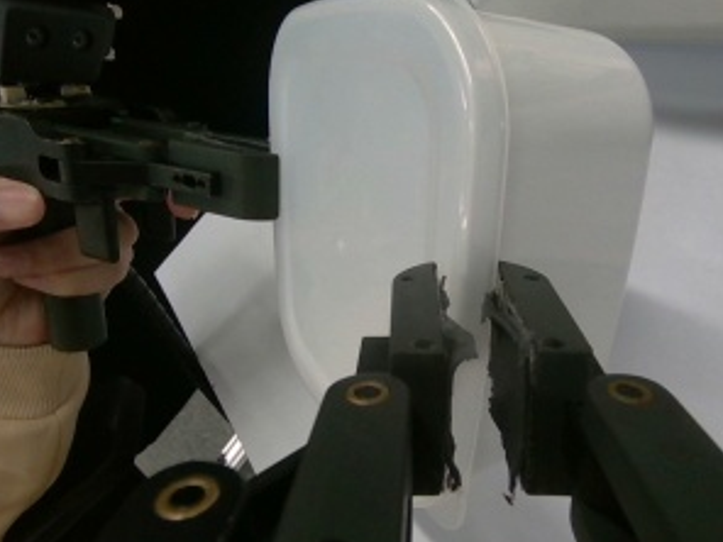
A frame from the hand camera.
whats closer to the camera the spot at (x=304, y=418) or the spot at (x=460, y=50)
The spot at (x=460, y=50).
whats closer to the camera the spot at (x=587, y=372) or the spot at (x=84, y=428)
The spot at (x=587, y=372).
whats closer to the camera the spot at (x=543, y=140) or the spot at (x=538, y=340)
The spot at (x=538, y=340).
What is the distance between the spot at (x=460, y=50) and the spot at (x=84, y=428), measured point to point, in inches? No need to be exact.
16 in.
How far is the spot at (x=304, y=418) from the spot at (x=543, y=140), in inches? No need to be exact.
8 in.
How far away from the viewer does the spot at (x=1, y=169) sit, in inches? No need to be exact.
8 in.
